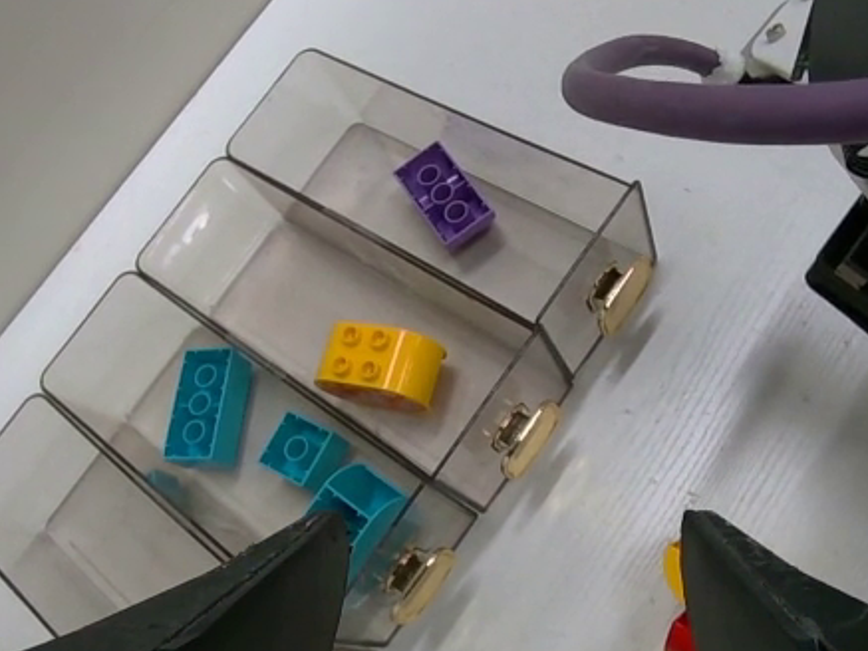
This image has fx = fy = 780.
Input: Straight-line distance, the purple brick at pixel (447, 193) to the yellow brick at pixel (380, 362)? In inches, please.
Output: Approximately 4.5 inches
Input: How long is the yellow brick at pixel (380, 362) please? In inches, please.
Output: Approximately 2.2 inches
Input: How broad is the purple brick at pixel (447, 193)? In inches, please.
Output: Approximately 1.2 inches
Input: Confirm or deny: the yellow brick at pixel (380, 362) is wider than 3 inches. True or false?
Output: False
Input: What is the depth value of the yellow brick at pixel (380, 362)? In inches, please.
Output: Approximately 14.7 inches
